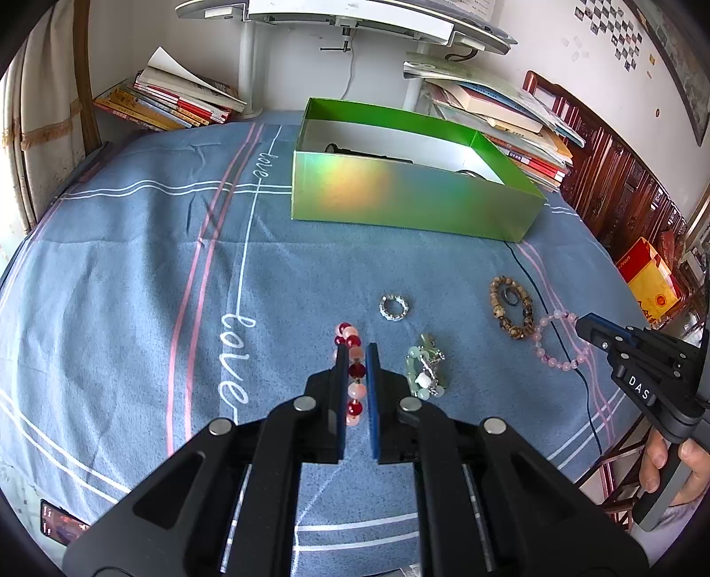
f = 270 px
Estimate how far from the lens point column 257, row 308 is. [cm] Answer in a sentence.
The camera is separated from point column 257, row 308 by 18.9 centimeters.

How far is point column 430, row 412 from where the picture was taken? [cm] Answer in a sentence.
The picture puts point column 430, row 412 at a depth of 6.8 centimeters.

Compute the depth of point column 388, row 460 in camera coordinates. [cm] Answer in a sentence.
The camera is separated from point column 388, row 460 by 6.2 centimeters.

Along the viewing direction, how far away is point column 152, row 163? [cm] Answer in a sentence.
The distance from the camera to point column 152, row 163 comes out to 29.5 centimeters.

What's the distance to point column 195, row 357 from the camera position? [cm] Answer in a sentence.
Point column 195, row 357 lies at roughly 15.4 centimeters from the camera.

Guess how far point column 457, row 322 is from the lens. [cm] Answer in a sentence.
Relative to the camera, point column 457, row 322 sits at a depth of 21.0 centimeters.

Give the depth of point column 136, row 223 relative to the camera. [cm] Answer in a sentence.
Along the camera's viewing axis, point column 136, row 223 is 21.7 centimeters out.

